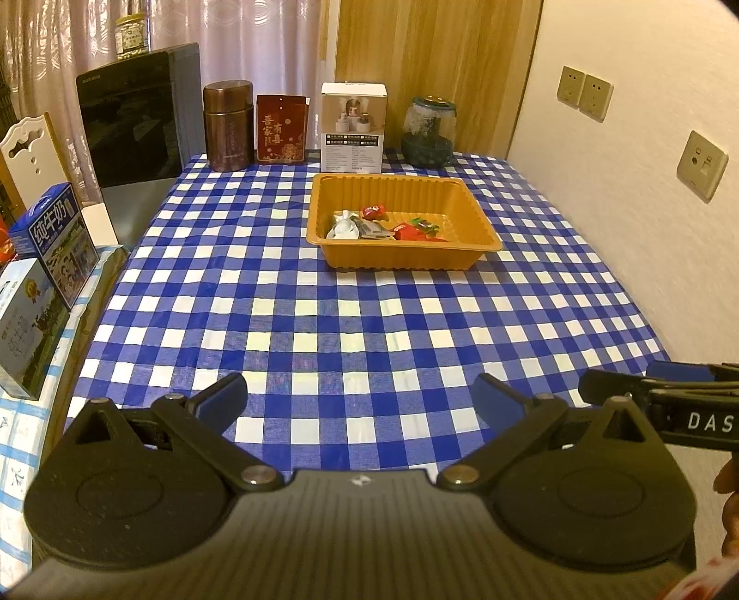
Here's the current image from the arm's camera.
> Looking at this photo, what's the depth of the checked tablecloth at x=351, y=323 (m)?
0.423
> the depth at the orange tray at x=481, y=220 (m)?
0.507
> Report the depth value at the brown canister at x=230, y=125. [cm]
62.7
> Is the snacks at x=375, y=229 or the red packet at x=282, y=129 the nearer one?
snacks
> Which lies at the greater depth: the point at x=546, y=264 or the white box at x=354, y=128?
white box at x=354, y=128
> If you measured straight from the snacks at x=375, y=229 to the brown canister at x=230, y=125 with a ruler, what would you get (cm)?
41.0
